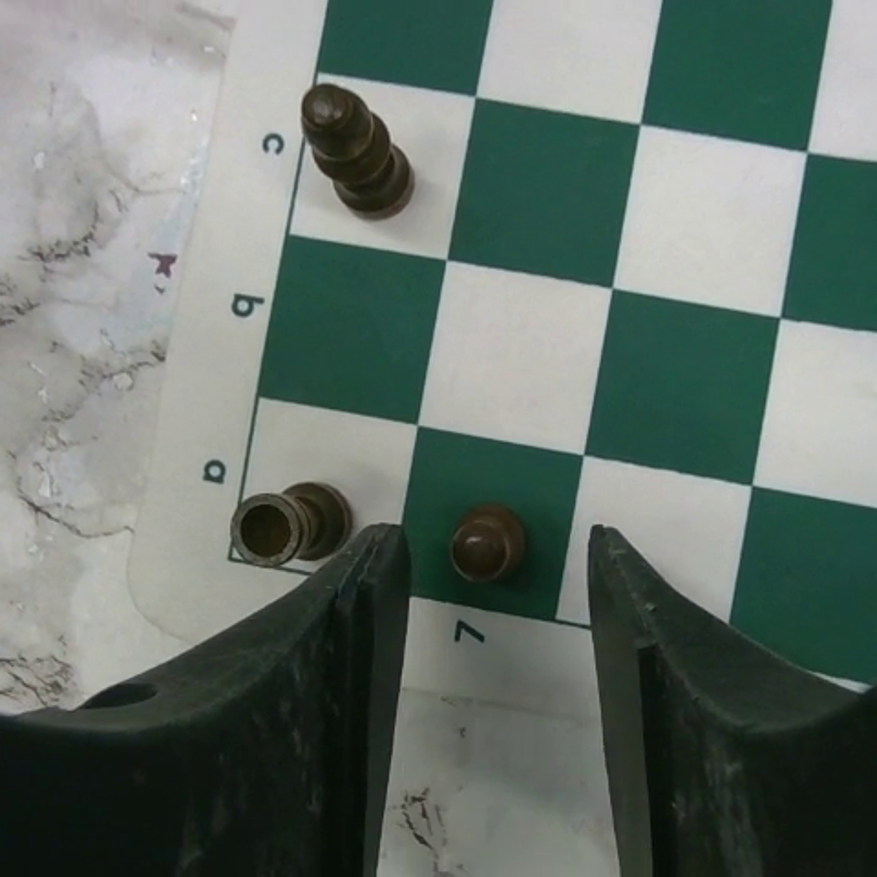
Q1. Left or right of the claw is the green-and-white checkered board near (817, 296)? Reply in plain English.
A1. To reach the green-and-white checkered board near (817, 296), the hand has to go right.

Q2. Is the gripper to the left of the dark pawn near (360, 159) in the image? (yes/no)
A2. no

Q3. If we only count the gripper's forward direction, how far is the dark pawn near (360, 159) from the fingertips? Reply in plain English.
A3. Depth-wise, along the approach, the dark pawn near (360, 159) lies in front of the fingers by 57 mm.

Q4. Distance from the jaw tips to the green-and-white checkered board near (817, 296) along the approach axis? Reply in plain English.
A4. The axial distance from the jaws to the green-and-white checkered board near (817, 296) is 54 mm.

